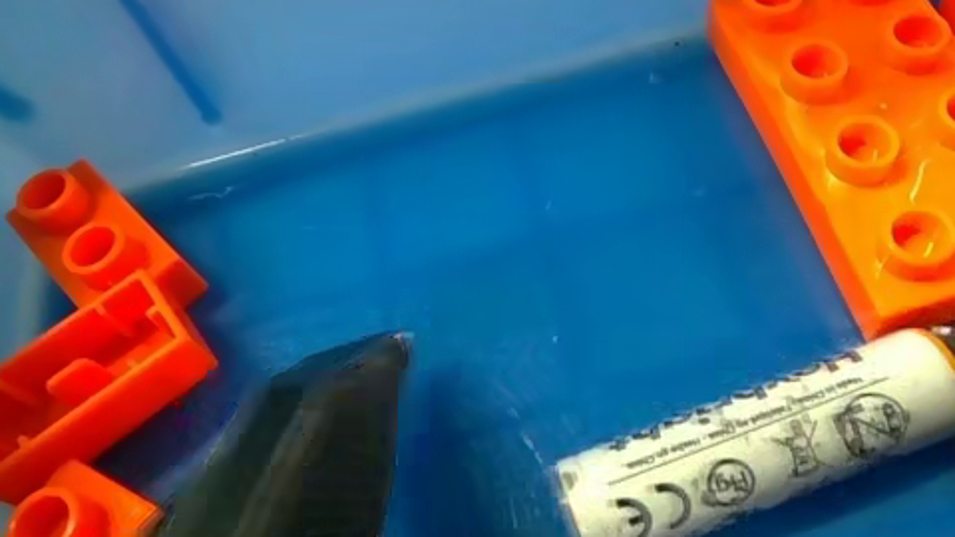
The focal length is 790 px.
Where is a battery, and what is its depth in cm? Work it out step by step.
Location: (647, 490)
Opposite edges: (744, 390), (787, 499)
Size in the image = sqrt((787 - 744)^2 + (499 - 390)^2) = 117 px
Physical size ≈ 1.4 cm
Distance from the camera = focal length * physical size / size in the image = 790 * 1.4 / 117 = 9.5 cm
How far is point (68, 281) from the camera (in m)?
0.115
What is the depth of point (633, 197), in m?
0.123
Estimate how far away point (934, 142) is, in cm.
11.1
